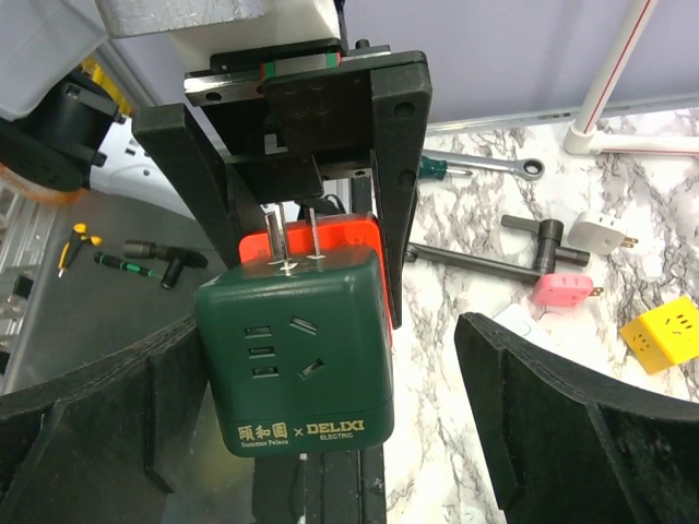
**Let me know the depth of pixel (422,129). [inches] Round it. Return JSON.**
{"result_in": 6}

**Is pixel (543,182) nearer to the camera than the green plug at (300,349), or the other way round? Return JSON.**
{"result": "green plug at (300,349)"}

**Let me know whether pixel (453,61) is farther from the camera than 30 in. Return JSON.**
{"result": false}

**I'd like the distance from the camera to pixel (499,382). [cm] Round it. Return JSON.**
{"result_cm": 11}

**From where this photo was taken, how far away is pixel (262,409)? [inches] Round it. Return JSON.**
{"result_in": 5}

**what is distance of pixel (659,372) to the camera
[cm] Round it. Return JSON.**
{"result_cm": 48}

